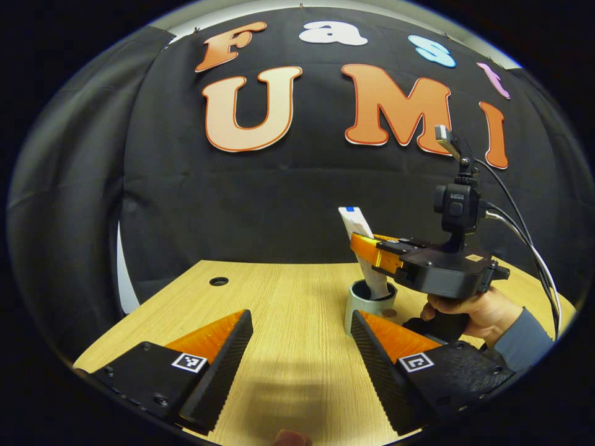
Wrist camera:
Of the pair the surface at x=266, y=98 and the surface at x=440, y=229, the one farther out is the surface at x=440, y=229.
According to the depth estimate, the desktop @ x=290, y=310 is 37.1cm from the camera.
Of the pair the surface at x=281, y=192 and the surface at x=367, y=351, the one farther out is the surface at x=281, y=192.
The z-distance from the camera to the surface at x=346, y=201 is 55.5cm.
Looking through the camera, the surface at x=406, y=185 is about 52.5cm away.
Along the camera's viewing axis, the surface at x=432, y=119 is 42.6cm out.
